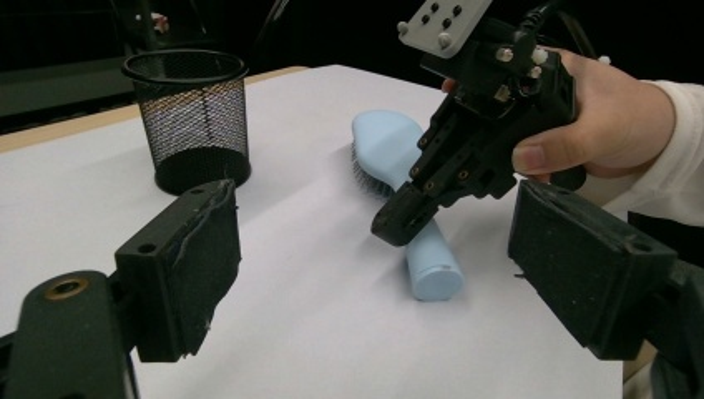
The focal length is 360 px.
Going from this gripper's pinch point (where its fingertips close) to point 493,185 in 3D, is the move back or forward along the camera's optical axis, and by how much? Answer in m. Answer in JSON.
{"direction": "forward", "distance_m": 0.095}

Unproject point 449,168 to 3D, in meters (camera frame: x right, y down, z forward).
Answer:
(0.057, -0.018, 0.211)

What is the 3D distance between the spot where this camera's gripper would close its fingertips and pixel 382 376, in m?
0.116

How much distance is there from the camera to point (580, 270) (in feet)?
0.259

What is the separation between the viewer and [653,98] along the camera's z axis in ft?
0.649

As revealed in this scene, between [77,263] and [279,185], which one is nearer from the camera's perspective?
[77,263]

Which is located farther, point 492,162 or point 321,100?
point 321,100

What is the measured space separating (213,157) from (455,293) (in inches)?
8.22

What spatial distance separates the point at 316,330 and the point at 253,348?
3.5 centimetres

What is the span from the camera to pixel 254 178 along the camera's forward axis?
0.335 m

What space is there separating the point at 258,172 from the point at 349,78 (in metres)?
0.348

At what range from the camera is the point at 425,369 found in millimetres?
190

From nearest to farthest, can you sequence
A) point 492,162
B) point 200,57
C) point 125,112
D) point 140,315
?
point 140,315 < point 492,162 < point 200,57 < point 125,112

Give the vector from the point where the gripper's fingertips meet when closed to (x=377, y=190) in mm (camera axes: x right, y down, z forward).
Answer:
(14, -10, 222)

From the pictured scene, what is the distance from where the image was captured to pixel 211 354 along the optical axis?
188 mm

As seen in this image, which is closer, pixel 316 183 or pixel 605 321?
pixel 605 321

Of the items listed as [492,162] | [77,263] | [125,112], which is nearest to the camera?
[492,162]

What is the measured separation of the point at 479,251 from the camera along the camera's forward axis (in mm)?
274

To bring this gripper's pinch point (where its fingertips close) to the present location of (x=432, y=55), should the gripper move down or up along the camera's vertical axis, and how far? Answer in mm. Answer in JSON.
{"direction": "up", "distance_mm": 78}

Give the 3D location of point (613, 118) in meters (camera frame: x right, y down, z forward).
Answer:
(0.136, -0.042, 0.186)

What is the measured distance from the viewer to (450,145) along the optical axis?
223 mm

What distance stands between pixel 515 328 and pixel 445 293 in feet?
0.149

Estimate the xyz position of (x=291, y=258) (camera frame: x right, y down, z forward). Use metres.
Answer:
(-0.042, 0.041, 0.252)

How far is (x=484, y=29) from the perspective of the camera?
0.170 meters

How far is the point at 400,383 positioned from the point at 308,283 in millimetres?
83

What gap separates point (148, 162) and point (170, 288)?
32.3 cm

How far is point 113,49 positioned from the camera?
156.4cm
